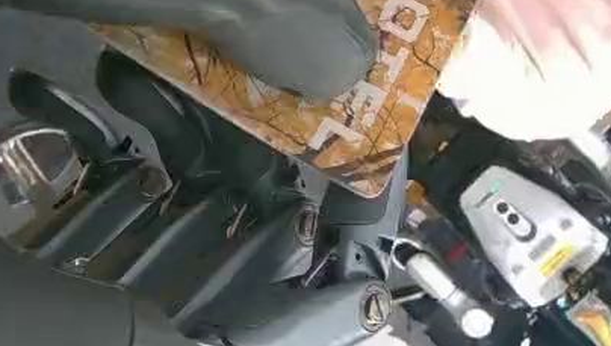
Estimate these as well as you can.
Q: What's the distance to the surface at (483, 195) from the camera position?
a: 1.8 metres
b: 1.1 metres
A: a
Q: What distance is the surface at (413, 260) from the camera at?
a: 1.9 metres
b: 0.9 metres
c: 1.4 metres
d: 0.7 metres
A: a
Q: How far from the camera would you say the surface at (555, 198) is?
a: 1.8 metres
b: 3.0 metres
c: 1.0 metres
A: a
